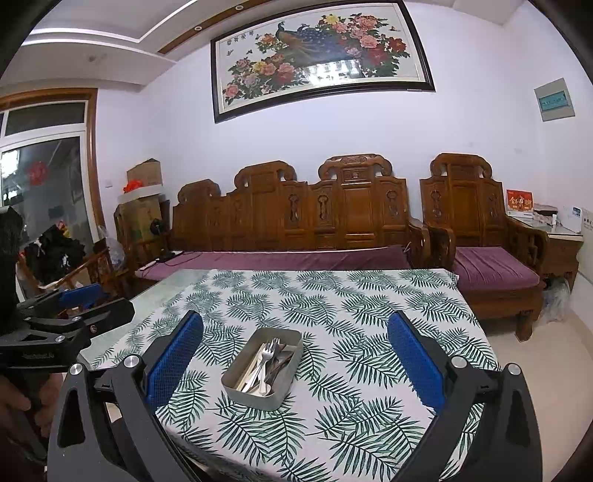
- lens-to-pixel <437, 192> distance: 1.32 metres
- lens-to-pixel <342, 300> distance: 0.74 metres
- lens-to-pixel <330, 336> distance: 0.57 metres
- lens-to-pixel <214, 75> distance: 1.56 metres
